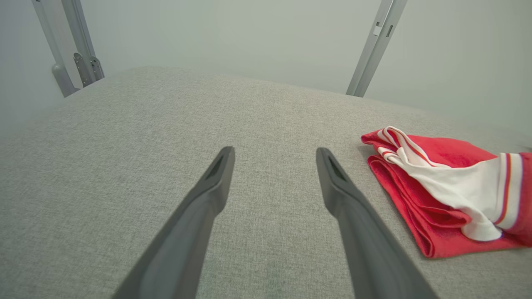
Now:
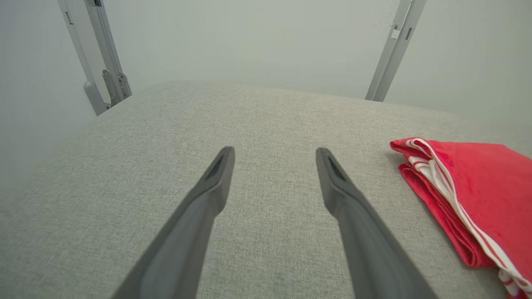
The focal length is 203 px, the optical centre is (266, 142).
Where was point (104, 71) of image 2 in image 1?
[76, 54]
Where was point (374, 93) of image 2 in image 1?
[355, 88]
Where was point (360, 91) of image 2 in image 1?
[341, 86]
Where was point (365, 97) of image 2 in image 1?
[346, 92]
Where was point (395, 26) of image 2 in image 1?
[377, 23]
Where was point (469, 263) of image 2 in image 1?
[427, 254]
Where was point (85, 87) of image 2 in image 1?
[54, 70]
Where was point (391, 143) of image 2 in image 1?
[363, 136]
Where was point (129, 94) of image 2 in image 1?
[101, 78]
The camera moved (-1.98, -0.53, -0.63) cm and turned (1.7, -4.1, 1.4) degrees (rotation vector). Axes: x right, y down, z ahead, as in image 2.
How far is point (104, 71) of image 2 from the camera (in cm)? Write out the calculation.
Same point in image 1: (76, 54)
Lens distortion: too large to triangulate
Depth ≈ 75.7 cm
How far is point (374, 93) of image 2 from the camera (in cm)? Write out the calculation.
Same point in image 1: (355, 88)
Lens distortion: small
Without the rotation = (355, 88) rotated by (-1.7, 4.1, -1.4) degrees = (371, 90)
Parallax in x = 371 − 374 = -3 px, too small to triangulate
Depth ≈ 74.0 cm
